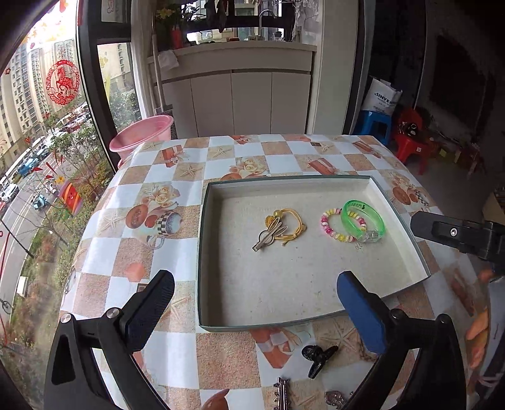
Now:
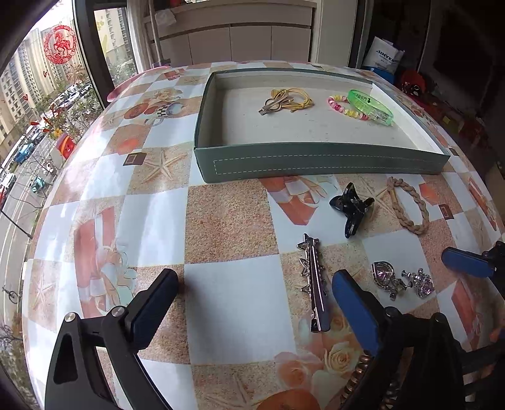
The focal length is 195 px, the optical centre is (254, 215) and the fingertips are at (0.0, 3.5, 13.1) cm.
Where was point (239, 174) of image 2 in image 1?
[234, 329]
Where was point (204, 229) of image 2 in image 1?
[211, 368]
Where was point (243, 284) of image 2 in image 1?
[238, 403]
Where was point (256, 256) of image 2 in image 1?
[246, 388]
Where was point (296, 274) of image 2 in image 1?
[271, 398]
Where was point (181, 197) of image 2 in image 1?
[191, 342]
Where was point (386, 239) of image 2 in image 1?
[343, 371]
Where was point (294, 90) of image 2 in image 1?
[288, 211]
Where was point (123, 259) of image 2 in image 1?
[154, 379]
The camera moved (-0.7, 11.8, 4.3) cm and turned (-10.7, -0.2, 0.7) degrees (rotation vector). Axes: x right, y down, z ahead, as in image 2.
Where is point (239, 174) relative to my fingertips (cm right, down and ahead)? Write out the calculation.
Match in image 1: (234, 329)
Lens distortion: too large to triangulate
Depth ≈ 15.2 cm
Right of the camera = (x − centre x) × depth ÷ focal length = (239 − 254) × 15.2 ÷ 195 = -1.2 cm
Down from the camera = (y − centre y) × depth ÷ focal length = (174 − 215) × 15.2 ÷ 195 = -3.2 cm
From the fingertips = (right, down, depth) − fingertips = (-1.2, -3.2, 15.2) − (0.0, 3.5, 13.1) = (-1.2, -6.7, 2.1) cm
Between the fingers? no
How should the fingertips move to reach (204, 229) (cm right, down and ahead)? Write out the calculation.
Match in image 1: (211, 368)
Lens distortion: too large to triangulate
Depth ≈ 13.5 cm
Right of the camera = (x − centre x) × depth ÷ focal length = (204 − 254) × 13.5 ÷ 195 = -3.5 cm
Down from the camera = (y − centre y) × depth ÷ focal length = (229 − 215) × 13.5 ÷ 195 = 1.0 cm
From the fingertips = (right, down, depth) − fingertips = (-3.5, 1.0, 13.5) − (0.0, 3.5, 13.1) = (-3.5, -2.5, 0.4) cm
Between the fingers? no
